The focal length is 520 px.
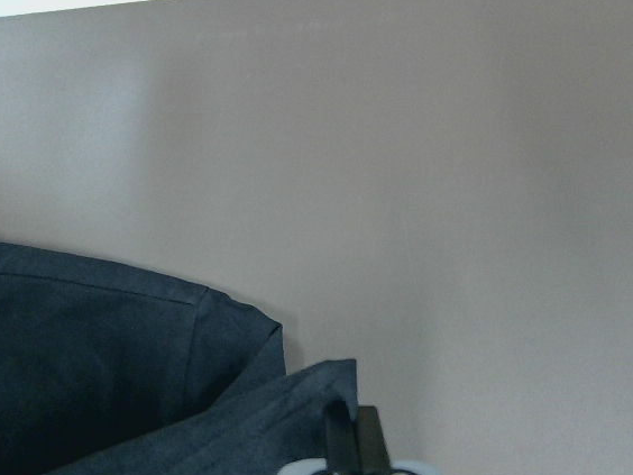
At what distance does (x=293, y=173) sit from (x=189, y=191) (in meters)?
0.067

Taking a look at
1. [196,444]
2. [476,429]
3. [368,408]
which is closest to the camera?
[368,408]

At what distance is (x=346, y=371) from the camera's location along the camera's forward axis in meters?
0.170

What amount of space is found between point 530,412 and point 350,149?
19.1 centimetres

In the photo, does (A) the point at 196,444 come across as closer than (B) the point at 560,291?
Yes

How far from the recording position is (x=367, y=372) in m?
0.300

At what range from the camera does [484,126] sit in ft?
1.126

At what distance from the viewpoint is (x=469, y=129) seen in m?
0.342

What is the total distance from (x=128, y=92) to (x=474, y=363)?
0.279 metres

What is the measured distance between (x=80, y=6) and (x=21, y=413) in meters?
0.272

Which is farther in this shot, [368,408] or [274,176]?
[274,176]

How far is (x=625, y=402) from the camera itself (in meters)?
0.296

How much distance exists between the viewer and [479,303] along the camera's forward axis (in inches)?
12.28

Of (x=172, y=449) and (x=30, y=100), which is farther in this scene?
(x=30, y=100)

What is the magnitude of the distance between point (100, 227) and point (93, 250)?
0.015 m

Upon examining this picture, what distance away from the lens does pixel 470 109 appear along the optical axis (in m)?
0.347

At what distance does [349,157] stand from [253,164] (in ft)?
0.204

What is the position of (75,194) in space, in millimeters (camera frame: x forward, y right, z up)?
(327, -152, 27)

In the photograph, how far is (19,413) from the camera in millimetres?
292

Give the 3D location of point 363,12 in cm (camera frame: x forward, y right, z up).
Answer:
(36.6, 3.3, 15.8)

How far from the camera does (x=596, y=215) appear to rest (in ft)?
1.073

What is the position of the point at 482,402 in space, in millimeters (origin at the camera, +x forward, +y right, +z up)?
(295, 95, -94)

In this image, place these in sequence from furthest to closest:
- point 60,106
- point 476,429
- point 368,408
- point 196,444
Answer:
point 60,106 > point 476,429 > point 196,444 > point 368,408
